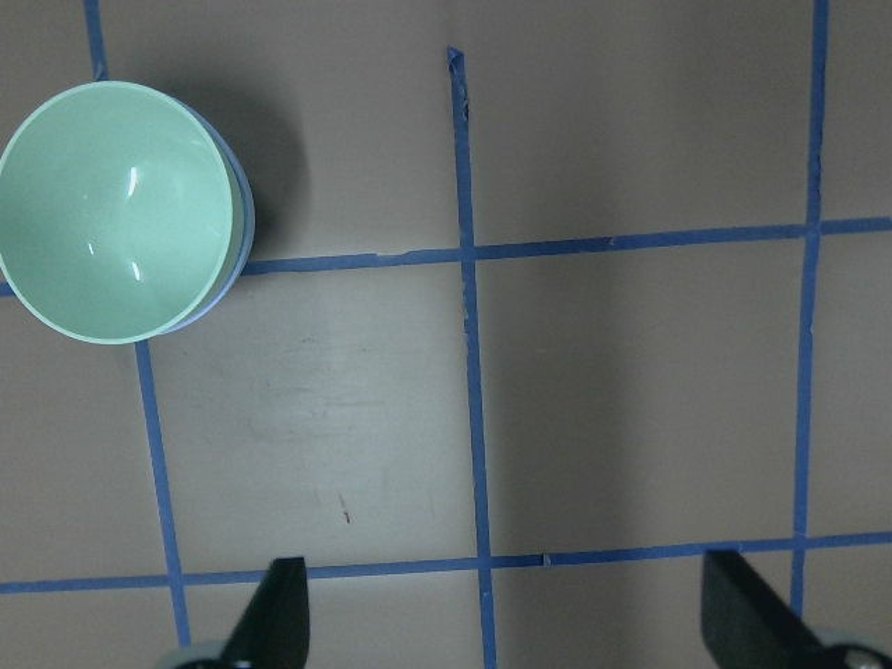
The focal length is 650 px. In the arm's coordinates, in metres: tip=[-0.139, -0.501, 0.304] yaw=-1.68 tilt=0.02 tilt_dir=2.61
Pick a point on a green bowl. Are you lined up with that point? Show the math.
Green bowl: pixel (121, 198)
Spot straight below the gripper: (473, 361)
Gap right in the image ≈ -0.234 m
Gap up in the image ≈ 0.120 m
Image right, in the arm's axes = (cos(yaw), sin(yaw)) = (cos(-1.68), sin(-1.68)) = (-0.109, -0.994)
Image up, in the arm's axes = (-sin(yaw), cos(yaw)) = (0.994, -0.109)
Move = gap right × image right + gap up × image up = -0.234 × (-0.109, -0.994) + 0.120 × (0.994, -0.109) = (0.145, 0.220) m
Goal = tip + move = (-0.139, -0.501) + (0.145, 0.220) = (0.006, -0.281) m
Distance to move = √(0.145² + 0.220²) = 0.263 m
Lined up (within 0.02 m)? 0.263 ≥ 0.02, so no
